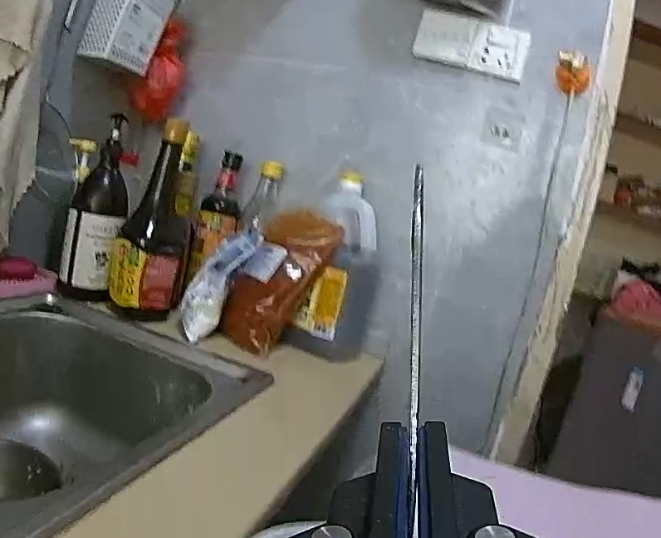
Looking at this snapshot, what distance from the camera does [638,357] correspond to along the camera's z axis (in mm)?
1085

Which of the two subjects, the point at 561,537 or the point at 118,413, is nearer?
the point at 561,537

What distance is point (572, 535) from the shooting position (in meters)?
0.32

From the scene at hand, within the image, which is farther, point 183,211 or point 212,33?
point 212,33

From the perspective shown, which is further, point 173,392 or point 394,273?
point 394,273

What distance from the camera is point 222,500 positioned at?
30.8 centimetres

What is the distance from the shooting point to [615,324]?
1.26 meters

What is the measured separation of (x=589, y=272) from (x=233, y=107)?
1.61 metres

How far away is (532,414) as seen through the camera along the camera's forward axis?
28.53 inches

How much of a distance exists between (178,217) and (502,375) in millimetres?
527

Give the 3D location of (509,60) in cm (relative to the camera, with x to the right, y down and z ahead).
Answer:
(26.1, -32.3, 69.7)

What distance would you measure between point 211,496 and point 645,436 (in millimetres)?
1082

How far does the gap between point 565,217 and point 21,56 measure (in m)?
0.78

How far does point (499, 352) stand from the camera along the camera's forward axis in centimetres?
72.8

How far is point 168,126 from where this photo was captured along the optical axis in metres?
0.64

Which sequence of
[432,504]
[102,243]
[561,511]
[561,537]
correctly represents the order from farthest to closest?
1. [102,243]
2. [561,511]
3. [561,537]
4. [432,504]

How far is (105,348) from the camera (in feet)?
1.90

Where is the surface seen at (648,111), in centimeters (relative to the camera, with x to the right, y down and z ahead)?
(132.4, -70.9, 179.9)

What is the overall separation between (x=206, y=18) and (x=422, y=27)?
0.39 m

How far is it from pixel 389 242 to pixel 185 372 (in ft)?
1.19

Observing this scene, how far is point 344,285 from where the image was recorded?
0.67 meters

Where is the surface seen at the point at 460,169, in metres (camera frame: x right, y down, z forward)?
(0.189, -0.150, 0.729)

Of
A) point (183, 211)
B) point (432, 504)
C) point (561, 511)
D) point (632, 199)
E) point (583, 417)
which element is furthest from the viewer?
point (632, 199)
